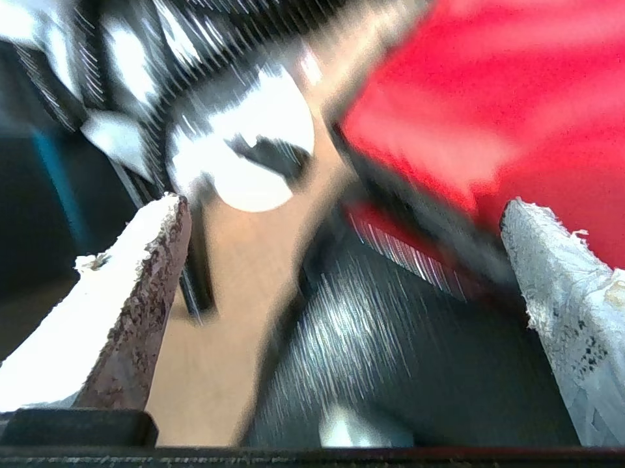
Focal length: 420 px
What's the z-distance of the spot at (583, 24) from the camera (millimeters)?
It's about 242 mm away.
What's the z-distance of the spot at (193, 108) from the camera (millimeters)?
It's about 358 mm away.
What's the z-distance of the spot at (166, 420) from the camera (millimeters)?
It's about 483 mm away.
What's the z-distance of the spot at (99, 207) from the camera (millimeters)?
It's about 331 mm away.
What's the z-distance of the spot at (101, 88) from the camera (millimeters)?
It's about 335 mm away.
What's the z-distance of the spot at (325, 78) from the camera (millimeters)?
It's about 318 mm away.
